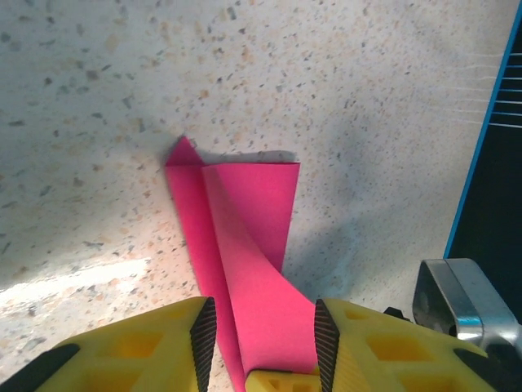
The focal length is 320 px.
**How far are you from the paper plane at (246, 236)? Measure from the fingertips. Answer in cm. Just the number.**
6.0

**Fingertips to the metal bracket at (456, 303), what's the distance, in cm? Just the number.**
8.7

